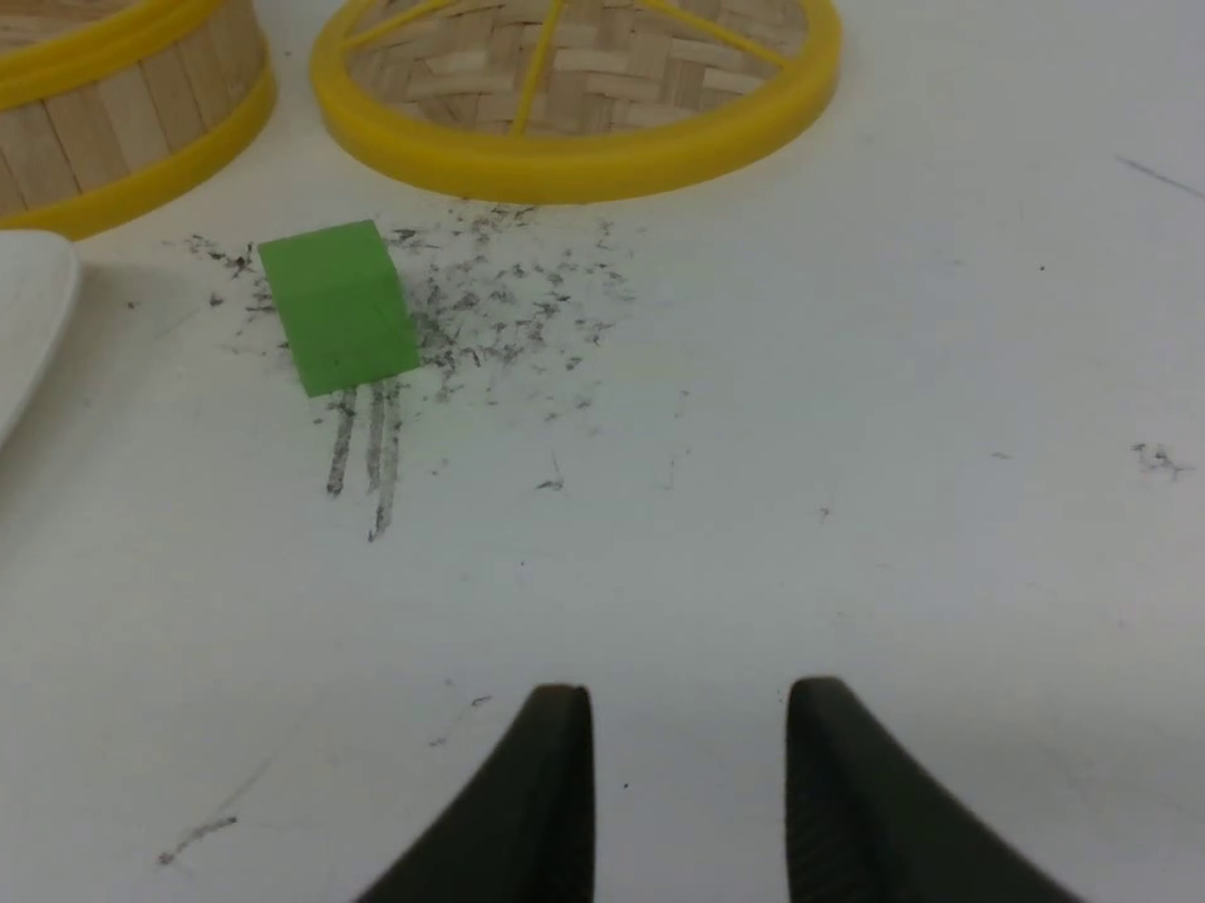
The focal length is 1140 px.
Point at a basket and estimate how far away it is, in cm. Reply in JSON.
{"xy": [35, 139], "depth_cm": 38.6}
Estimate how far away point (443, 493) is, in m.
0.31
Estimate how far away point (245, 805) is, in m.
0.24
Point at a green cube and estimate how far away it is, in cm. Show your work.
Pixel: (337, 305)
Endpoints: (317, 231), (367, 383)
Size in the image = sqrt((367 - 317)**2 + (383 - 231)**2) = 160 px
True size ~ 4.7 cm
Depth = focal length * true size / size in the image = 1140 * 4.7 / 160 = 33.5 cm
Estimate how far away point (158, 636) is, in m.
0.28
